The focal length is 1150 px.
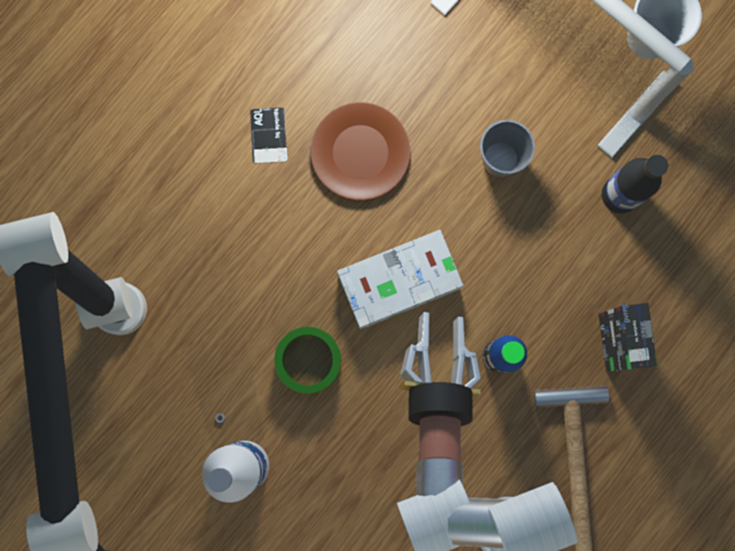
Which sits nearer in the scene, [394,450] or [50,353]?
[50,353]

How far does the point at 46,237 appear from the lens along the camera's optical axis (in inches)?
51.83

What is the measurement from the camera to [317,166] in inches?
70.50

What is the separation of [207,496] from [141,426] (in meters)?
0.147

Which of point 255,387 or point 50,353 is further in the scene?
point 255,387

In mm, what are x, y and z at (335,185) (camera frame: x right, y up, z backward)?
(-49, 140, -1790)

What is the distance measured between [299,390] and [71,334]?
37.0 centimetres

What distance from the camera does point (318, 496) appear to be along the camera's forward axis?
1.755 m

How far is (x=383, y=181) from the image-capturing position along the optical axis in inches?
70.58

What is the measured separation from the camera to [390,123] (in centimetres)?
180.0

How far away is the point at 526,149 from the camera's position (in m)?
1.748

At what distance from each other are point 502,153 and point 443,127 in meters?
0.101

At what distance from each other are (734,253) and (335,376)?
2.129ft

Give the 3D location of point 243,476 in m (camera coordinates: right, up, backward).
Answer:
(-0.166, -0.268, -1.538)

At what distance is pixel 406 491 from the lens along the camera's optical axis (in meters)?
1.755

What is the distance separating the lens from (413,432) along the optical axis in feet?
5.788
